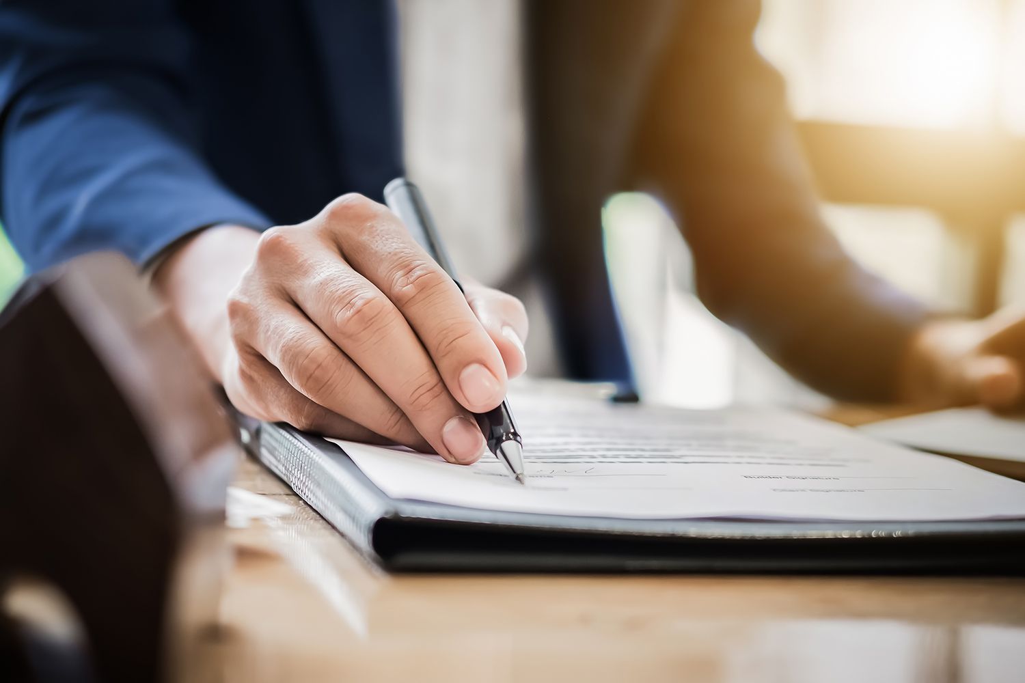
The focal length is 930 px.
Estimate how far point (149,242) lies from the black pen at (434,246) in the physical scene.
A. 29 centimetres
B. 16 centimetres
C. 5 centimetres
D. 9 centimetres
B. 16 centimetres

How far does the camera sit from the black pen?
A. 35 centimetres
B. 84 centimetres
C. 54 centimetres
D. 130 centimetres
A. 35 centimetres

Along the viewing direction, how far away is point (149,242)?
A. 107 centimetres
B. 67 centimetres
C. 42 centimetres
C. 42 centimetres

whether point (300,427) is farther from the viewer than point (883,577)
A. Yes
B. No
A. Yes

